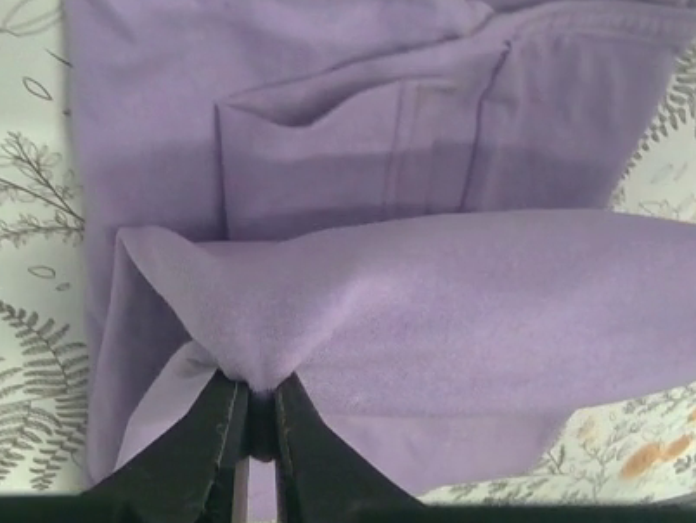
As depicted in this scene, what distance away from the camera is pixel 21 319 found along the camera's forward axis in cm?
21.1

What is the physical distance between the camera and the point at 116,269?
199mm

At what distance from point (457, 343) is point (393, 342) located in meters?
0.019

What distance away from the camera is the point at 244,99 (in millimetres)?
194

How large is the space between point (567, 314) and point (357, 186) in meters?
0.080

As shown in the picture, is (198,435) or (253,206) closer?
(198,435)

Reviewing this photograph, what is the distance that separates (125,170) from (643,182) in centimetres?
25.1

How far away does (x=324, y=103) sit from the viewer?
0.686ft

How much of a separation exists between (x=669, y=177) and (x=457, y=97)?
0.524 feet

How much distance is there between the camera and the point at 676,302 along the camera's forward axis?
7.76 inches

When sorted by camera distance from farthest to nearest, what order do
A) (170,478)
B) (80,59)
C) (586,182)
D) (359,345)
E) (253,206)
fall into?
(586,182) > (253,206) > (80,59) > (359,345) > (170,478)

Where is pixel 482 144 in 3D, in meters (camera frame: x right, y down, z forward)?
(0.047, -0.041, 0.251)

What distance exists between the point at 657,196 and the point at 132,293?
26.3 cm

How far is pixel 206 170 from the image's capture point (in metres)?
0.198

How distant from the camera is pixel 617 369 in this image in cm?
19.3

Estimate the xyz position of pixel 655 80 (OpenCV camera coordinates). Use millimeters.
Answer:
(118, -70, 281)

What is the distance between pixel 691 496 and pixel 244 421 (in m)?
0.629

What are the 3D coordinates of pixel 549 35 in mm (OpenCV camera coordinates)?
(69, -77, 247)

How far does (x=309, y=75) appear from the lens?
20.1 cm

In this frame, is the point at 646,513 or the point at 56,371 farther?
the point at 56,371

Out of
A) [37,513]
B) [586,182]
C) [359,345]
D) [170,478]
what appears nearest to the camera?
[37,513]

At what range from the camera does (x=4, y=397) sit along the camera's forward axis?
0.733 feet

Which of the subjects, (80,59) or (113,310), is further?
(113,310)
